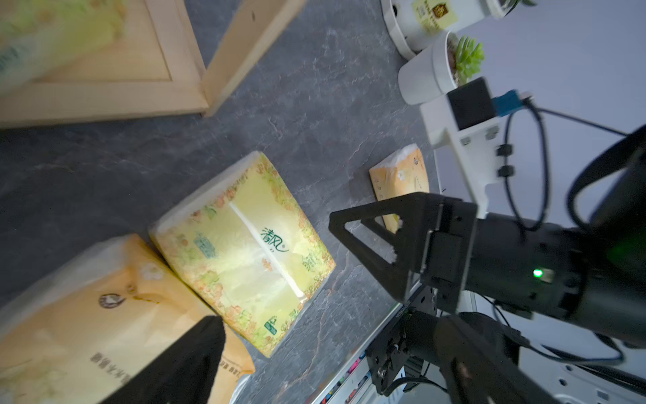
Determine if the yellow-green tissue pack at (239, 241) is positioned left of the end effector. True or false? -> True
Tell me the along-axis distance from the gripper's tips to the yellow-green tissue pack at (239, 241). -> Around 7.3 cm to go.
